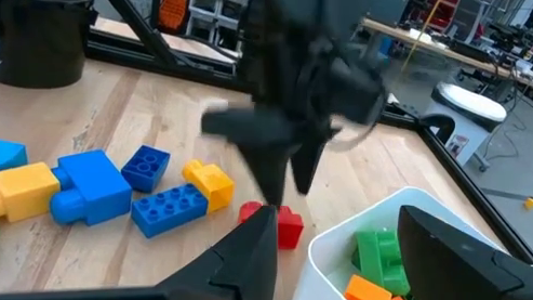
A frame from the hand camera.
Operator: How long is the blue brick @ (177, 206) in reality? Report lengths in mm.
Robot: Roughly 66 millimeters
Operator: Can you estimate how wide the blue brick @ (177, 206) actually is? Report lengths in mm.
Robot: Roughly 34 millimeters
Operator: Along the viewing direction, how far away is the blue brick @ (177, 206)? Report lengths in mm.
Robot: Roughly 335 millimeters
